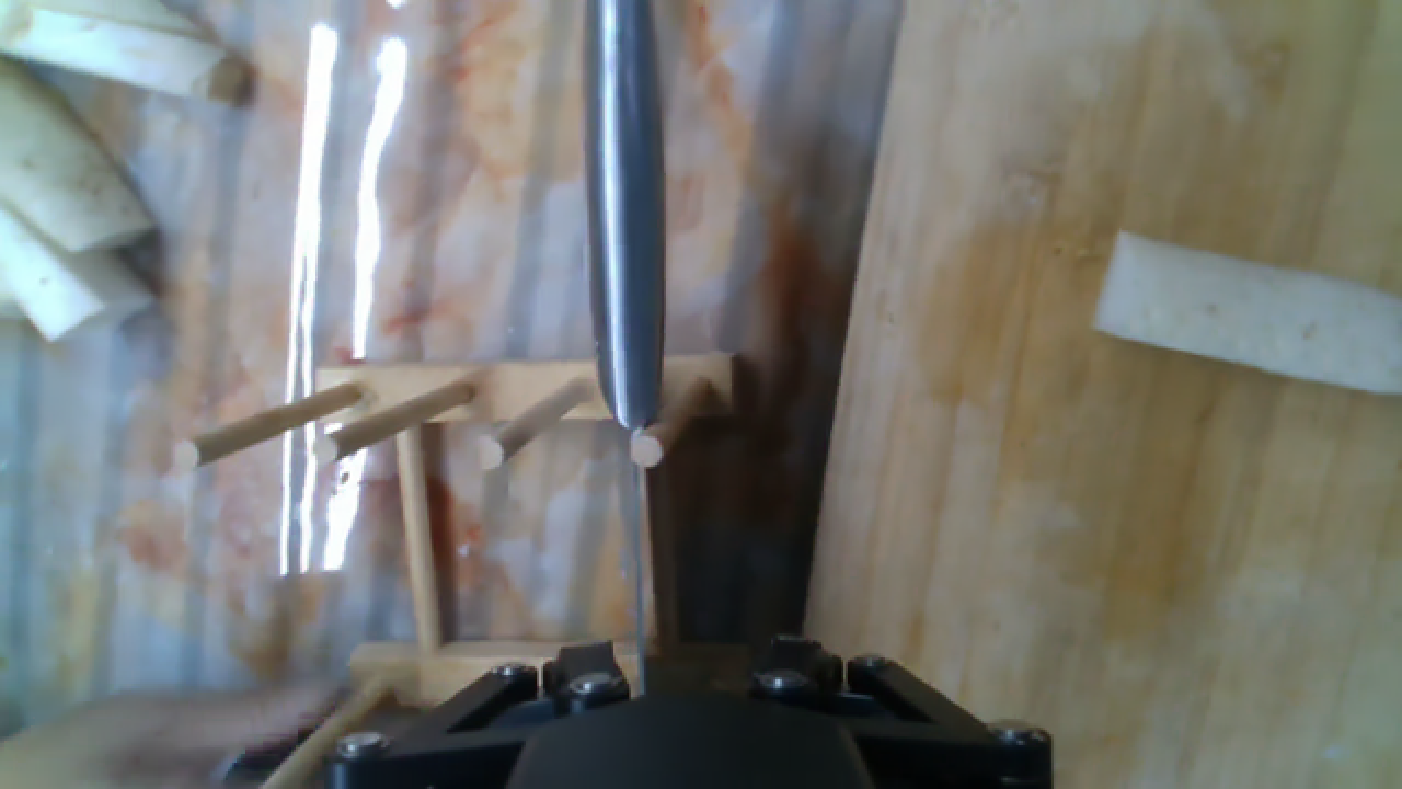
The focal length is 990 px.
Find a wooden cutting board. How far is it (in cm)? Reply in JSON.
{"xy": [1111, 527], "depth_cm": 33.4}
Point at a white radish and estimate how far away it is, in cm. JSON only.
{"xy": [79, 292], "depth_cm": 35.9}
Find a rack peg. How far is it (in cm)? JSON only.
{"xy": [498, 446], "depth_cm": 26.8}
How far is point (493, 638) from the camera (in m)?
0.39
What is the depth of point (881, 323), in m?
0.33
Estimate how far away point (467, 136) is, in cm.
36.1
